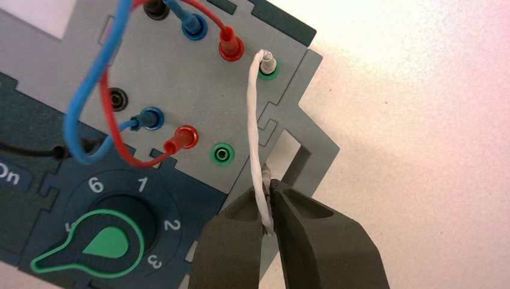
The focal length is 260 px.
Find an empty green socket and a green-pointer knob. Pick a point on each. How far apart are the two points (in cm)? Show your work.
Empty green socket: pixel (221, 153), depth ~ 15.5 cm
Green-pointer knob: pixel (103, 241), depth ~ 14.0 cm
Difference across the image ~ 8.0 cm
Depth difference = 15.5 - 14.0 = 1.5 cm
Straight-line distance = sqrt(difference across the image**2 + depth difference**2) = sqrt(8.0**2 + 1.5**2) = 8.1 cm
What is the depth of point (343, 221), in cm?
7.3
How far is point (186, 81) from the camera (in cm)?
14.6
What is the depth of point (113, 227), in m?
0.139
